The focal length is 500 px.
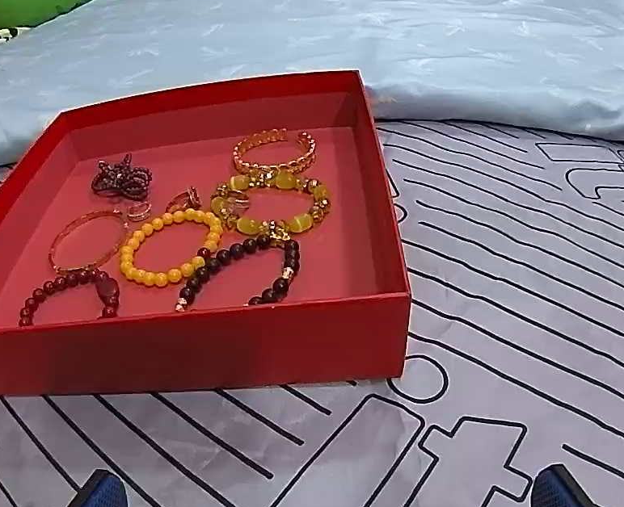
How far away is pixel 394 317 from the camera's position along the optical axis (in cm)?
17.9

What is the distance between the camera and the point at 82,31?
641 mm

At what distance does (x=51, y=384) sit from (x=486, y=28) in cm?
53.9

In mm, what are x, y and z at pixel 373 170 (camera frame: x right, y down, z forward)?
(34, -47, 278)

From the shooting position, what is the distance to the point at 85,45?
57.1 cm

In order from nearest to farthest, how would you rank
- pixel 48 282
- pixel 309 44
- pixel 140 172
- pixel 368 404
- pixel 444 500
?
1. pixel 444 500
2. pixel 368 404
3. pixel 48 282
4. pixel 140 172
5. pixel 309 44

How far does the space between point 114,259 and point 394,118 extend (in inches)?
9.16

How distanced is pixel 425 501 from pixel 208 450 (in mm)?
88

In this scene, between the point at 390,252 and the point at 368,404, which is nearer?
the point at 368,404

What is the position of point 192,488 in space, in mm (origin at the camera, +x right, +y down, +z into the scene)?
(-47, 89, 175)

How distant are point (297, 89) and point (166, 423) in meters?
0.260

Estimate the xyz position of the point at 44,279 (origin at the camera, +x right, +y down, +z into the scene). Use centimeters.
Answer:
(-16.5, 1.1, 28.0)

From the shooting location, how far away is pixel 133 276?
26.5cm

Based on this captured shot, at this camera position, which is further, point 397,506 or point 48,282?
point 48,282

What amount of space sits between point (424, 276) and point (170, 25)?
1.642 feet

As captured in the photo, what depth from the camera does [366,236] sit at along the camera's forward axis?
27.8 centimetres

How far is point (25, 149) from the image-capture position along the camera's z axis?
39.0 centimetres

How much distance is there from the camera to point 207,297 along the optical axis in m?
0.252

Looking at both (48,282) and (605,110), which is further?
(605,110)

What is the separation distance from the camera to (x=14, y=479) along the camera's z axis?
17.9 centimetres

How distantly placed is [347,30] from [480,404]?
1.378ft

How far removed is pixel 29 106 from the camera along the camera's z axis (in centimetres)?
41.7

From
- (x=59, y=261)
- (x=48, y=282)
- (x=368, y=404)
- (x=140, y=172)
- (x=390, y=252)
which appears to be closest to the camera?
(x=368, y=404)
